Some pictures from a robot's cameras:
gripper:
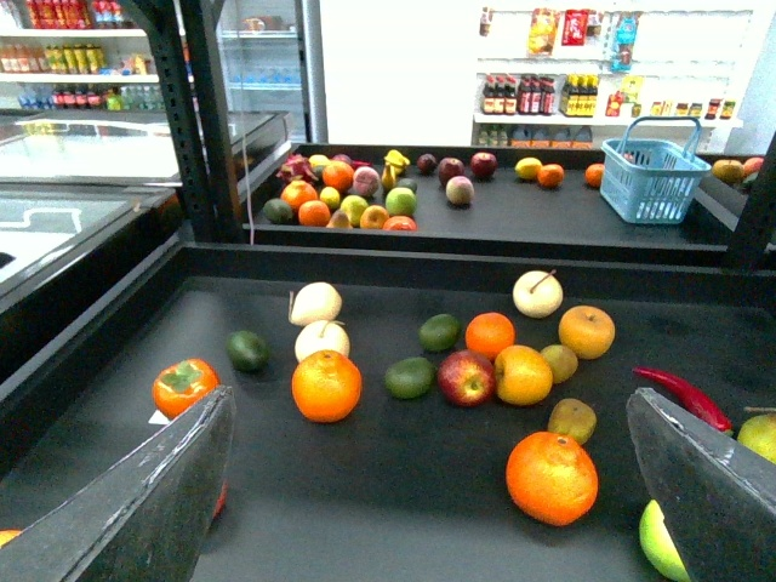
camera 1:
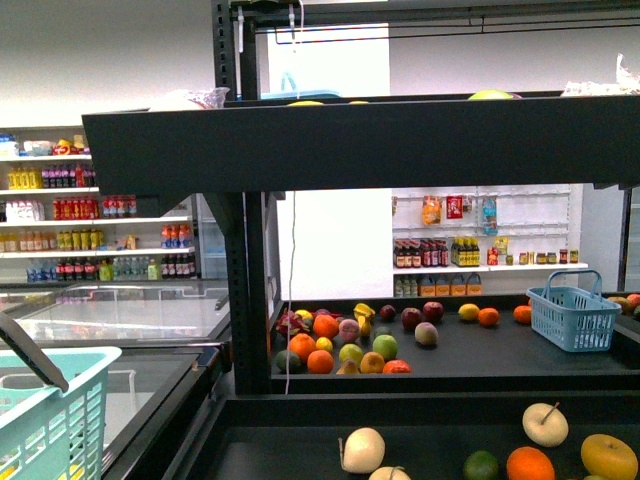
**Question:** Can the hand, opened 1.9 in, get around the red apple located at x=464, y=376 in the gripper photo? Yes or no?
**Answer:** No

